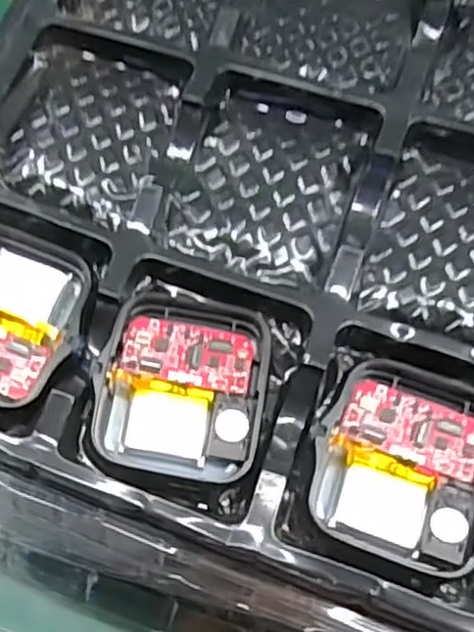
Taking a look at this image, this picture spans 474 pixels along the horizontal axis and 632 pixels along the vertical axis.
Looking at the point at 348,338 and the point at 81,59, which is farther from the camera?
the point at 81,59

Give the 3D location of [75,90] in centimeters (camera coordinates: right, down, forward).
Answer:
(-4.4, -6.0, 19.5)

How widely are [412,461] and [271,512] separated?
0.03m

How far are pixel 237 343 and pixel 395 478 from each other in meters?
0.05

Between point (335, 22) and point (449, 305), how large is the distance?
0.289 feet

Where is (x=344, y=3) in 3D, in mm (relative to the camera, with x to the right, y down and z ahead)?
(28, -86, 215)

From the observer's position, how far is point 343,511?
0.15 m

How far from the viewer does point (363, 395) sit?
0.532ft

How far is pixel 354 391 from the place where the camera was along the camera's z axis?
0.16m

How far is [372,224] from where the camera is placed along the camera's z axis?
7.34 inches

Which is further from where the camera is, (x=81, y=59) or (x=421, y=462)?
(x=81, y=59)

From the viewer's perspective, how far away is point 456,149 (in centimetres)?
19.7

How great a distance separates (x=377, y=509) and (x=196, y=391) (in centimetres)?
4.7

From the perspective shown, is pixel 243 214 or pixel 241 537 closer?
pixel 241 537

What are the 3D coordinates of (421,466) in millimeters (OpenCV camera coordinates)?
(40, 33, 158)

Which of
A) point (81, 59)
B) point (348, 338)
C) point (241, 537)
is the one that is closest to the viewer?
point (241, 537)

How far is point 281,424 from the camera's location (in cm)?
16.3

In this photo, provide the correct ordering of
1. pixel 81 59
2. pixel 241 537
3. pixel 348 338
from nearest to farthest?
1. pixel 241 537
2. pixel 348 338
3. pixel 81 59

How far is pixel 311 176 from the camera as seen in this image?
18.8cm

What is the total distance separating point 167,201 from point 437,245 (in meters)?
0.07

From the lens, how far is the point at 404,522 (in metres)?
0.15

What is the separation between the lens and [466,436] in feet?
0.53
